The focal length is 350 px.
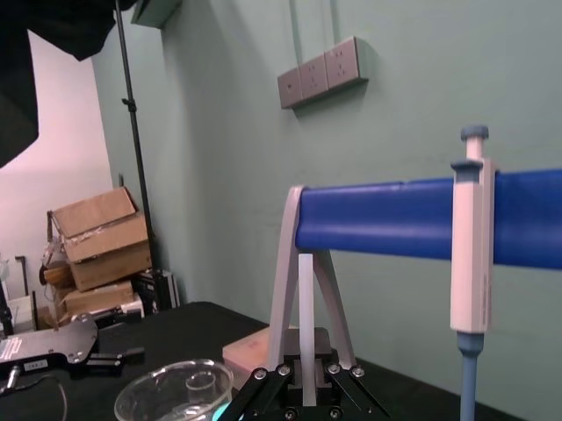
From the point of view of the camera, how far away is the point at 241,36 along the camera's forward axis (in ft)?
3.522

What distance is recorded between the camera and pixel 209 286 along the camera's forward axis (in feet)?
4.965

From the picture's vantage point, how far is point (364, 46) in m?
0.745

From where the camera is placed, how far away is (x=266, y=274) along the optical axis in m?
1.160

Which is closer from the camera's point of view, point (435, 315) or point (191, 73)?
point (435, 315)

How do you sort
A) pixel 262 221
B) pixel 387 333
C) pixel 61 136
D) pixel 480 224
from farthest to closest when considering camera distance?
pixel 61 136 > pixel 262 221 > pixel 387 333 > pixel 480 224

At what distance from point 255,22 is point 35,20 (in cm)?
69.3

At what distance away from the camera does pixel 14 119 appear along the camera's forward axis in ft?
3.600

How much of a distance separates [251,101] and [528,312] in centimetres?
89.2

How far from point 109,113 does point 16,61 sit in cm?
131.7

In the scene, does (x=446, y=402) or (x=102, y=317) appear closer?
(x=446, y=402)

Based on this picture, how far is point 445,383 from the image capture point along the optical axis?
72.2 cm

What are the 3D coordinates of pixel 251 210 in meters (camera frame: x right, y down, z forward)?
(-0.112, -0.018, 1.174)

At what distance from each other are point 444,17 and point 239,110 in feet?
2.249

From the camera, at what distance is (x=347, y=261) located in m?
0.876

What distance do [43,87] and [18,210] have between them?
841 millimetres

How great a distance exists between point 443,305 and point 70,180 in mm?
2539

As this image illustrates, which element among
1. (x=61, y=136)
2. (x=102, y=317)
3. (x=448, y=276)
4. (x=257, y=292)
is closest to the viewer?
(x=102, y=317)

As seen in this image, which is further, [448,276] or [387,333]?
[387,333]

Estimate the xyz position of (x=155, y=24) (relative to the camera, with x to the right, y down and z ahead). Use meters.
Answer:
(-0.554, -0.824, 1.475)

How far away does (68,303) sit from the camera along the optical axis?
1639 mm

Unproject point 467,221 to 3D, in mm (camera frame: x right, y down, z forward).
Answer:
(124, 4, 234)

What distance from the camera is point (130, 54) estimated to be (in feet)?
5.972
